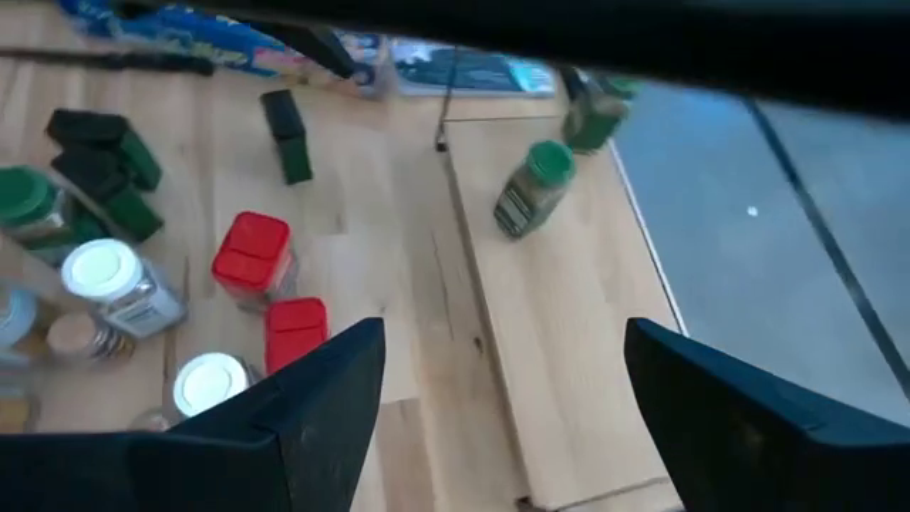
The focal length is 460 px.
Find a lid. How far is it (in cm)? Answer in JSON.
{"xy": [103, 268], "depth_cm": 32.4}
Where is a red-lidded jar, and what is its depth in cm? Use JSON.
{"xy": [253, 265], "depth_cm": 37.3}
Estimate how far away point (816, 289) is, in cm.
166.1
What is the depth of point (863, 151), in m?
2.028
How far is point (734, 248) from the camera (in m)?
1.648
